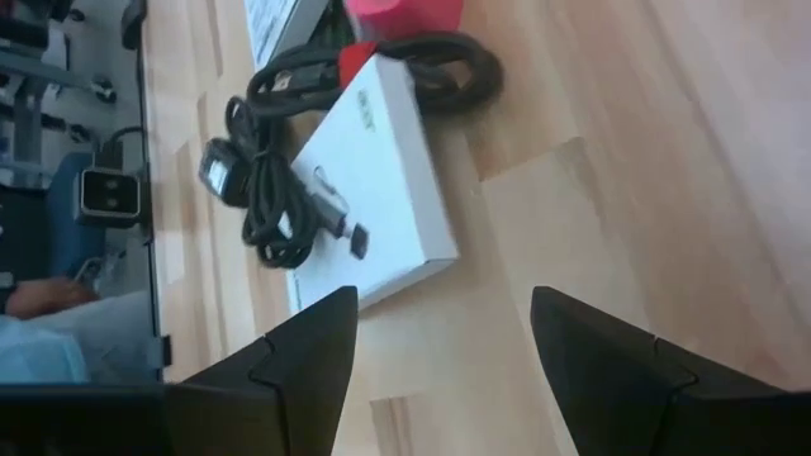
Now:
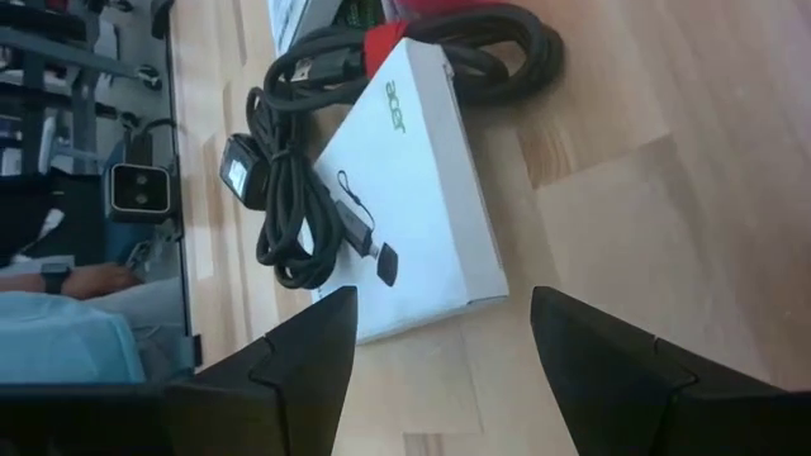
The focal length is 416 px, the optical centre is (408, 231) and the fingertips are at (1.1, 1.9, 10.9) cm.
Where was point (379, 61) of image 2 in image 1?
[352, 74]
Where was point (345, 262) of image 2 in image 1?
[320, 245]
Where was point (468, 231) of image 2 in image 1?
[425, 209]
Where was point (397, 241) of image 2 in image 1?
[368, 221]
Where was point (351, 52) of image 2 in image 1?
[327, 66]
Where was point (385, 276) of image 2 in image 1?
[357, 252]
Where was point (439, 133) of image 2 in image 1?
[403, 133]
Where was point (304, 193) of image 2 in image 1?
[284, 187]
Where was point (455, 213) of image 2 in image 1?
[416, 196]
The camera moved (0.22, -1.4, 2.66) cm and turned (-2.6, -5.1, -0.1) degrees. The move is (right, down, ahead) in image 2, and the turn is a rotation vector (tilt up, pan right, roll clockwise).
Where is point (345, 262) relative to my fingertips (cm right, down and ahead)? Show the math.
In image 1: (320, 245)
Lens distortion: small
Without the rotation = (320, 245) rotated by (2.6, 5.1, 0.1) degrees = (358, 226)
Parallax in y = 226 - 262 = -36 px
Pixels from centre = 226 - 231 = -5 px
Depth = (focal length · move down - pixels from centre · move ahead) / parallax = (416 · (-1.4) - (-5) · 2.66) / (-36) = (-582.4 - (-13.3)) / (-36) = -569.1 / (-36) = 15.8 cm
Right of the camera = (x - centre x) · depth / focal length = (345 - 408) · 15.8 / 416 = -2.4 cm
Down from the camera = (y - centre y) · depth / focal length = (262 - 231) · 15.8 / 416 = 1.2 cm
From the fingertips = (right, down, depth) - fingertips = (-2.4, 1.2, 15.8) - (1.1, 1.9, 10.9) = (-3.5, -0.7, 4.9) cm
Would the fingertips close on that exact spot? no
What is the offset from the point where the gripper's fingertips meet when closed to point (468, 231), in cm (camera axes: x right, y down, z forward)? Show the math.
In image 1: (425, 209)
Lens distortion: small
Without the rotation = (425, 209) rotated by (2.6, 5.1, 0.1) degrees = (463, 190)
Parallax in y = 190 - 231 = -41 px
Pixels from centre = 190 - 231 = -41 px
Depth = (focal length · move down - pixels from centre · move ahead) / parallax = (416 · (-1.4) - (-41) · 2.66) / (-41) = (-582.4 - (-109.06)) / (-41) = -473.34 / (-41) = 11.5 cm
Right of the camera = (x - centre x) · depth / focal length = (468 - 408) · 11.5 / 416 = 1.7 cm
Down from the camera = (y - centre y) · depth / focal length = (231 - 231) · 11.5 / 416 = 0.0 cm
From the fingertips = (right, down, depth) - fingertips = (1.7, 0.0, 11.5) - (1.1, 1.9, 10.9) = (0.6, -1.9, 0.6) cm
Would the fingertips close on that exact spot? maybe
